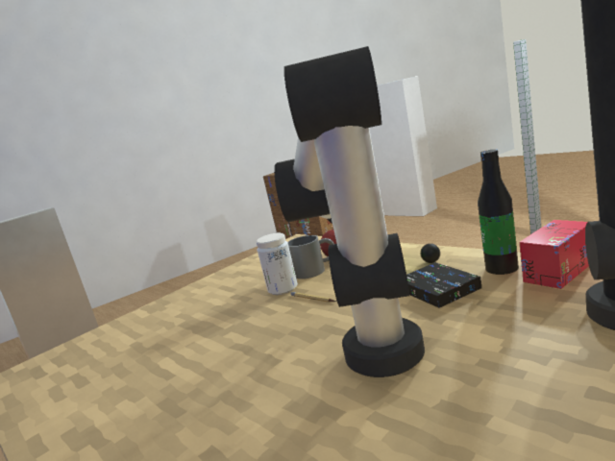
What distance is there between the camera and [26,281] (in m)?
2.286

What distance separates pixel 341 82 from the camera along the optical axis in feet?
1.610

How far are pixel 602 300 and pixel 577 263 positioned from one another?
0.163 m

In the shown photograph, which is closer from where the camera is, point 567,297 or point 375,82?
point 375,82

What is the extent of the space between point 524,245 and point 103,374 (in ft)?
2.556

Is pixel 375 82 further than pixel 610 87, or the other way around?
pixel 610 87

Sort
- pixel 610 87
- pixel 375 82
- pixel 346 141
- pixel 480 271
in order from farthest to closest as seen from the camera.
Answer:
pixel 480 271 → pixel 610 87 → pixel 346 141 → pixel 375 82

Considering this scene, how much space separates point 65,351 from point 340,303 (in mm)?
661

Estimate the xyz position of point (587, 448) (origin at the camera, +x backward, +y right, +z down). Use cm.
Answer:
(-44.4, 27.6, 21.5)

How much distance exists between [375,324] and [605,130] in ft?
1.287

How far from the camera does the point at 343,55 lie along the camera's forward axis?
50.5cm

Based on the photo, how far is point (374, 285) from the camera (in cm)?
60.1

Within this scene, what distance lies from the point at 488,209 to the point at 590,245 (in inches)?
8.34

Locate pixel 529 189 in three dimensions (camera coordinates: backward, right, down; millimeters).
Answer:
(-2654, 1309, -240)

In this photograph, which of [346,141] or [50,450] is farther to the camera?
[50,450]

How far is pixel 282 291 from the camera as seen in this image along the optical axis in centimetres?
98.2

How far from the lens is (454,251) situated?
1017 millimetres

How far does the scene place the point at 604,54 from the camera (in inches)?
22.27

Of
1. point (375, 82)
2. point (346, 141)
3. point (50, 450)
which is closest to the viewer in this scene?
point (375, 82)

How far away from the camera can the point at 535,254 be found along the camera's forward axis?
767mm

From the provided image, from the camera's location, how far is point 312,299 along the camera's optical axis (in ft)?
3.044

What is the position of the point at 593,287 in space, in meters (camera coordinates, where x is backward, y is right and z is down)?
(-0.666, 0.422, 0.084)

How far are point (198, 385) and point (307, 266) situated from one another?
407 millimetres
